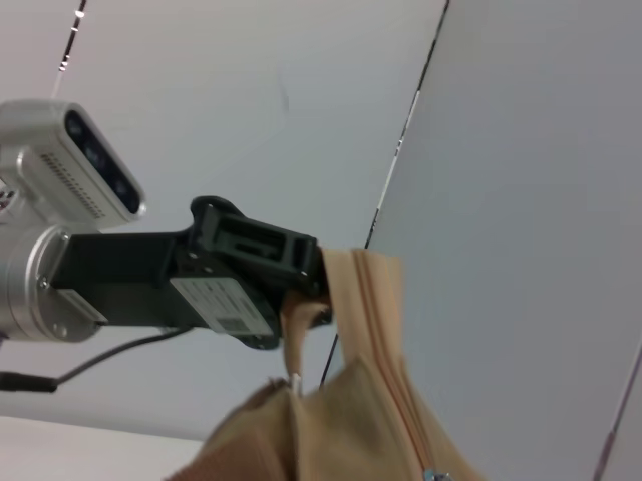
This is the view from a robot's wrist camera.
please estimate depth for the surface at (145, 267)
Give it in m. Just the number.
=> 0.233
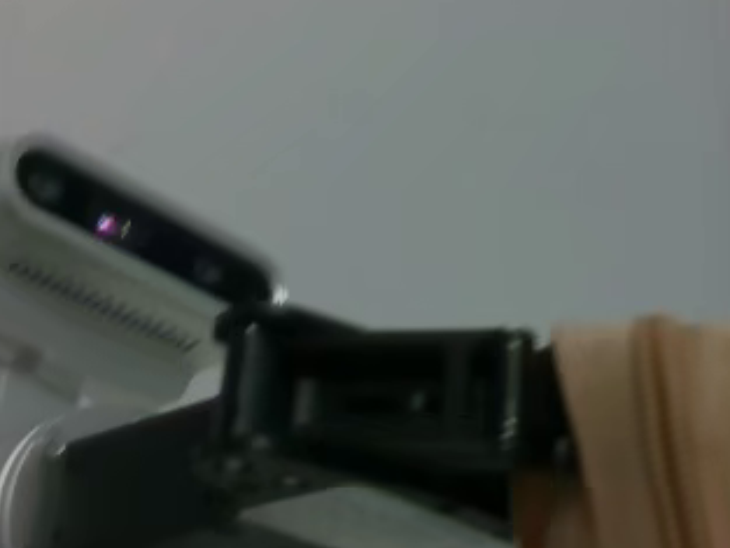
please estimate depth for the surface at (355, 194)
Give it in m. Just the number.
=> 0.755
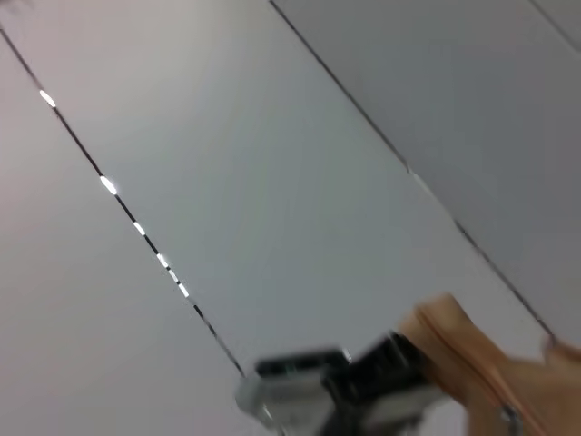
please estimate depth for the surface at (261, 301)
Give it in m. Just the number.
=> 0.831
